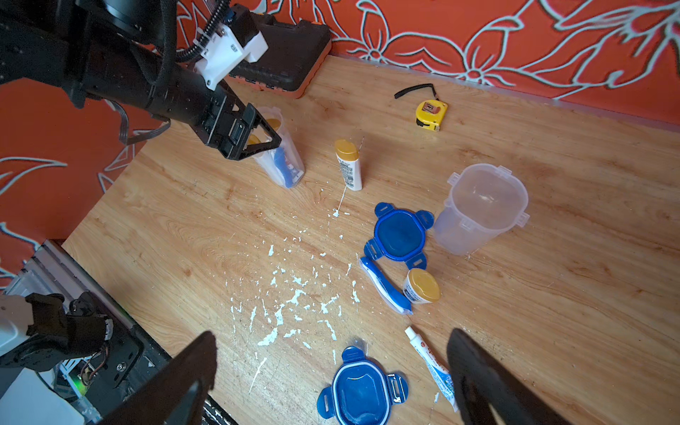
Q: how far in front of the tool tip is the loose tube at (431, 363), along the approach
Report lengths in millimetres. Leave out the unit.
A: 141
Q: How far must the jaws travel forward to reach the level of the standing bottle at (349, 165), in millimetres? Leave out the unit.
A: 311
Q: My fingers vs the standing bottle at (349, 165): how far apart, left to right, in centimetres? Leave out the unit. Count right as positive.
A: 2.3
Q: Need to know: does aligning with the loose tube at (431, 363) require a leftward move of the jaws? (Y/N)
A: N.
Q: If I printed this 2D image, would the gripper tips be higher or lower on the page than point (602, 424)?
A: Higher.
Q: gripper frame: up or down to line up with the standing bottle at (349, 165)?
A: down
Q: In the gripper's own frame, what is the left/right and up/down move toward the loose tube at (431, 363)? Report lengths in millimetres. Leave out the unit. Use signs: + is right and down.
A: [133, 237]
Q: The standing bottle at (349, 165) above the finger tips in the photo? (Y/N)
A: Y.
